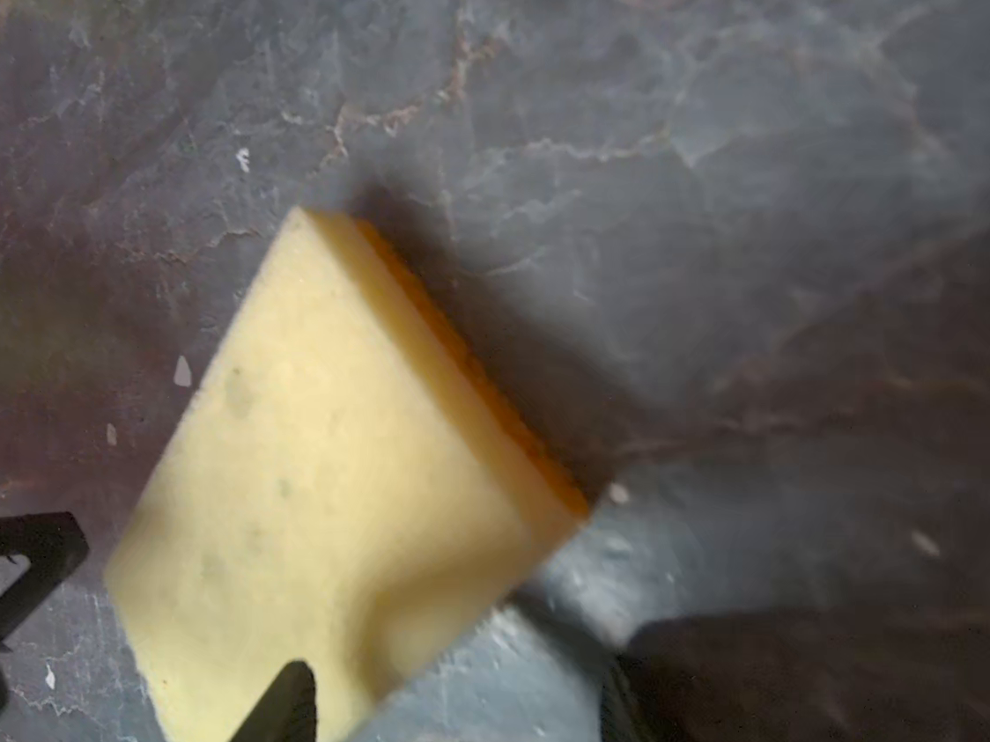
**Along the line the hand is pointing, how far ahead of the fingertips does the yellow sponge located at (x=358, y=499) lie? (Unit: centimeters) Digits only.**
1.7

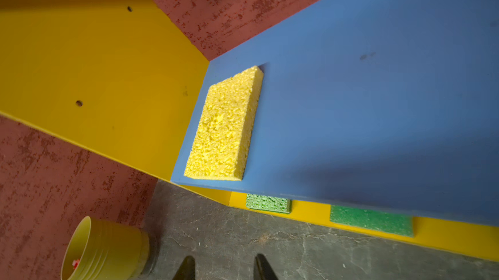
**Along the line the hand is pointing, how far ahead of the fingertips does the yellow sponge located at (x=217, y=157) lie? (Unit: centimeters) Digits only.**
11.3

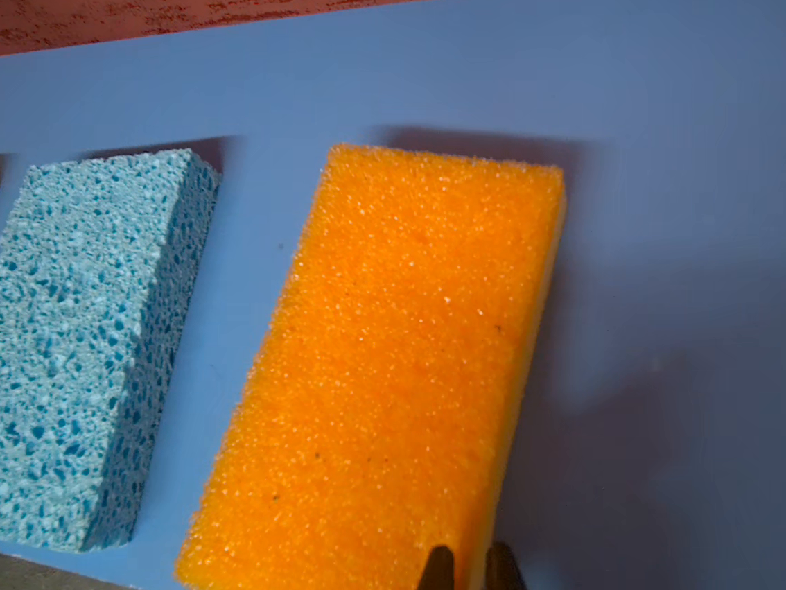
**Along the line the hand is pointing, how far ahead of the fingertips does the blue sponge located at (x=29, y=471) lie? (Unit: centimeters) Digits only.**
4.2

